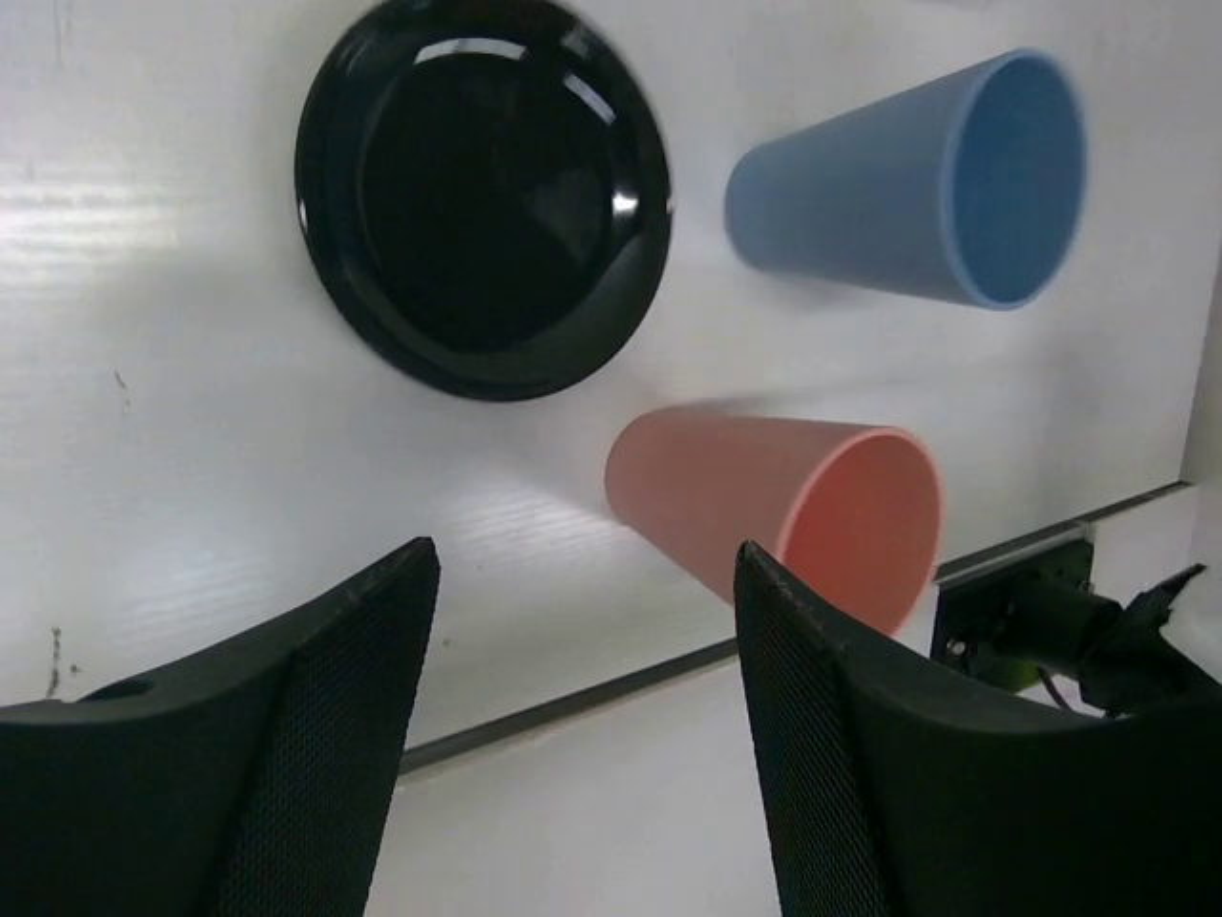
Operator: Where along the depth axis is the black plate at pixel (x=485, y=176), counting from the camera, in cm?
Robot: 28.1
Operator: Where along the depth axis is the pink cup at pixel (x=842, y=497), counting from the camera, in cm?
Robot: 30.9
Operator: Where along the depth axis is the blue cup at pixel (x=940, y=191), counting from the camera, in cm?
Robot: 24.5
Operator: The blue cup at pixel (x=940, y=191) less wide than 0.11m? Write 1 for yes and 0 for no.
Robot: 1
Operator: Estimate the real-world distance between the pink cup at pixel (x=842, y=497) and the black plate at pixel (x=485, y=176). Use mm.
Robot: 190
